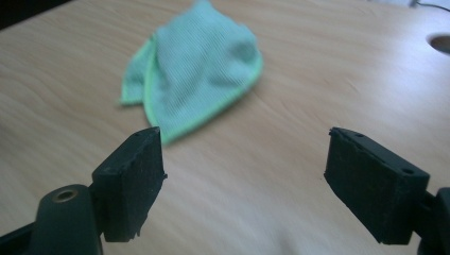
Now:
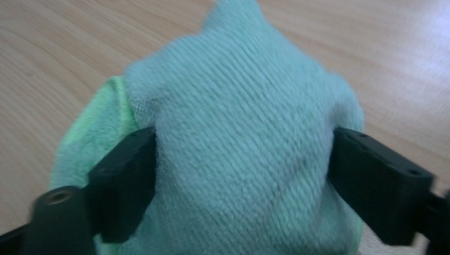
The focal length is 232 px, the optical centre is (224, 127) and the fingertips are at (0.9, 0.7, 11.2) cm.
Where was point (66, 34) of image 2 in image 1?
[117, 32]
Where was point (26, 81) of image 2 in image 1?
[99, 51]
